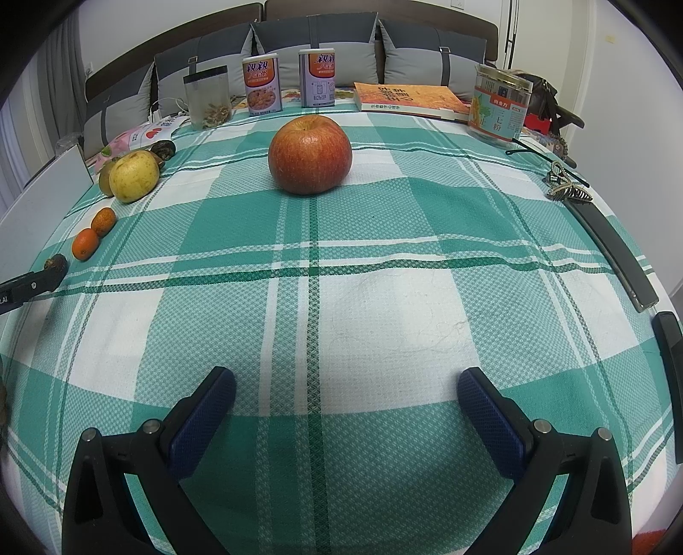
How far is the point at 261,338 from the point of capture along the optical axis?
0.122 meters

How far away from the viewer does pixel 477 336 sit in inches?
4.78

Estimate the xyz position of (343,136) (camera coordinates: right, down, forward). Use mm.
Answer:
(-2, -116, 171)

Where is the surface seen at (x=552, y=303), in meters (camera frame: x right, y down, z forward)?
(0.135, 0.006, 0.133)

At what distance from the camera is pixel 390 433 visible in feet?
0.314

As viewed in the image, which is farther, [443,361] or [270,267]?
[270,267]

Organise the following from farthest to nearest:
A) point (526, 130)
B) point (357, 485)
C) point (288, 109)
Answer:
point (526, 130) → point (288, 109) → point (357, 485)

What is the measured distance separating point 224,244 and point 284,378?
0.104m

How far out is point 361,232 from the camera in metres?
0.167

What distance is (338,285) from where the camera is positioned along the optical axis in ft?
0.462

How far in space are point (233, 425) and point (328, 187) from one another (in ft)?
0.559

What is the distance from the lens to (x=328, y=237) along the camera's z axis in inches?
6.47

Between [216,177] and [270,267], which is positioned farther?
[216,177]

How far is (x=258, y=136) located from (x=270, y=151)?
0.168 meters

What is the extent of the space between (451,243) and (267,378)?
0.136 meters

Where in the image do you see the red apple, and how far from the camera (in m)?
(310, 155), 0.163 m

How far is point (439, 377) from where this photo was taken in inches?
4.32

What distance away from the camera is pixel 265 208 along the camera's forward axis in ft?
0.611
